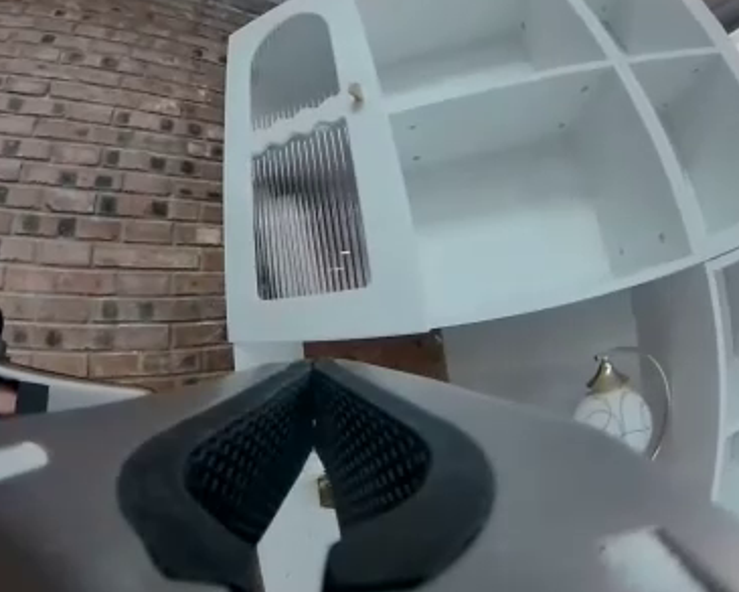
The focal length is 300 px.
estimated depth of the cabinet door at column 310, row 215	44.0 cm.
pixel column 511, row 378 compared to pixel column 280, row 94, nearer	Pixel column 280, row 94.
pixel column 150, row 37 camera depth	53.8 cm.
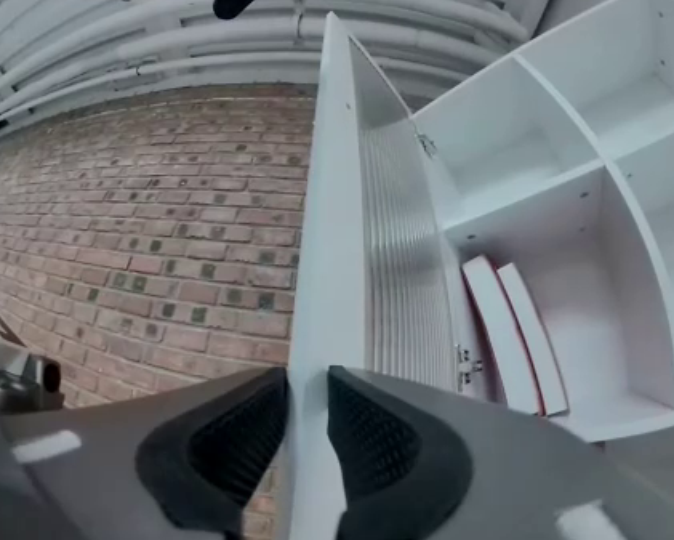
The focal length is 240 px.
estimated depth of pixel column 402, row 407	7.1 cm.
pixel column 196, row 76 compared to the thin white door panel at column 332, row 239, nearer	The thin white door panel at column 332, row 239.
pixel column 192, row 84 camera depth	92.3 cm.
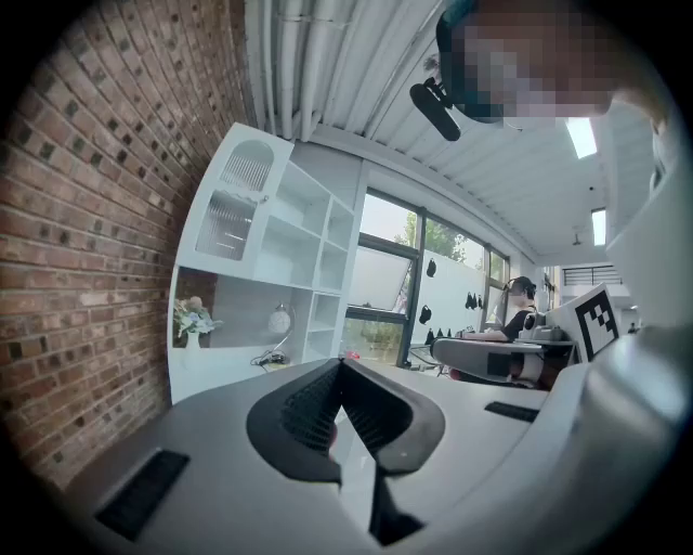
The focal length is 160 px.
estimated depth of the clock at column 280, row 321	86.1 cm.
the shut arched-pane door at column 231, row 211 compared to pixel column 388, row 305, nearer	The shut arched-pane door at column 231, row 211.
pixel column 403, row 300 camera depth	206.4 cm.
